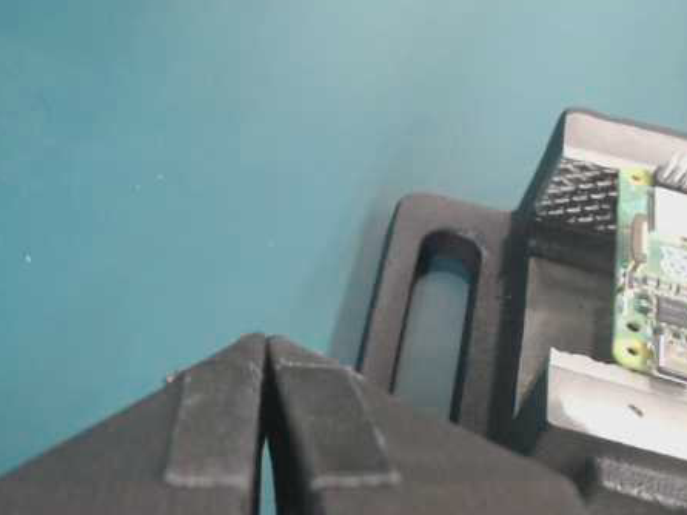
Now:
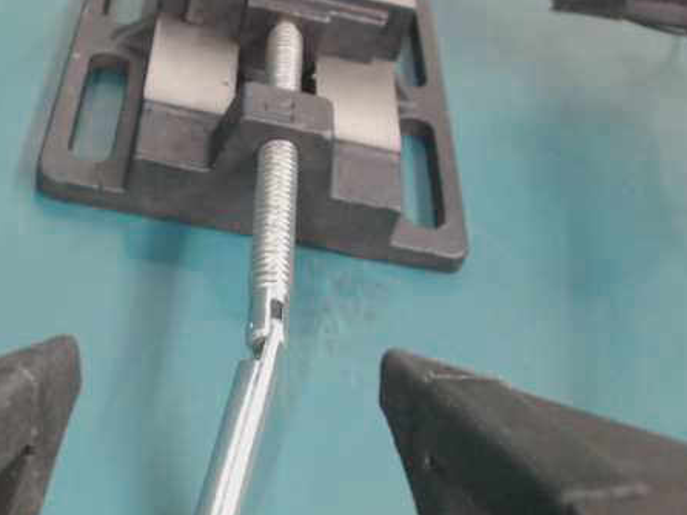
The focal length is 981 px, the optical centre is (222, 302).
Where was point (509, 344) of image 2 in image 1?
out of view
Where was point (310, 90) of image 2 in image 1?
out of view
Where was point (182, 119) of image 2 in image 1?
out of view
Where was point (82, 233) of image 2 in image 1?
out of view
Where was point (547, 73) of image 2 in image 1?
out of view
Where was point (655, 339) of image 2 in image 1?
out of view
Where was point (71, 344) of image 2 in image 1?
moved
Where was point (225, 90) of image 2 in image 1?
out of view
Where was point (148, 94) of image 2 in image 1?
out of view
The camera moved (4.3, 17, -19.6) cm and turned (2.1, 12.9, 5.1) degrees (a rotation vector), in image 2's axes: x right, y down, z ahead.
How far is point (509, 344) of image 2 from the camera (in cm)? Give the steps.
Same point in image 1: out of view, so can't triangulate
Depth by eye: about 35.6 cm
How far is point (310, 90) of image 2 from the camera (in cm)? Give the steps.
Same point in image 1: out of view, so can't triangulate
Depth by eye: about 40.4 cm
